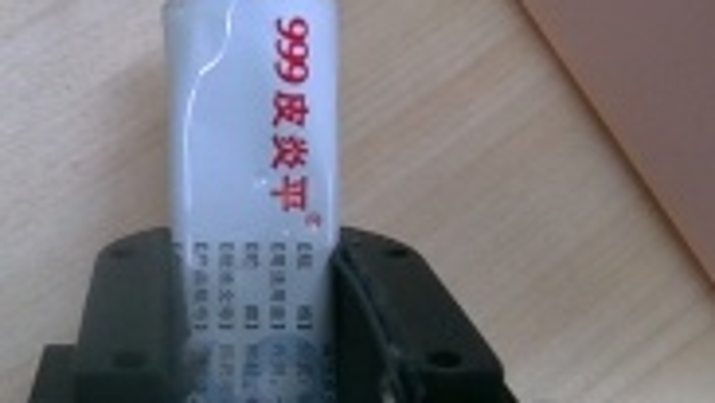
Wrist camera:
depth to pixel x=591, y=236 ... 17 cm
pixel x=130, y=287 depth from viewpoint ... 9 cm
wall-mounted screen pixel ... can't see any wall-mounted screen
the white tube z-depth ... 10 cm
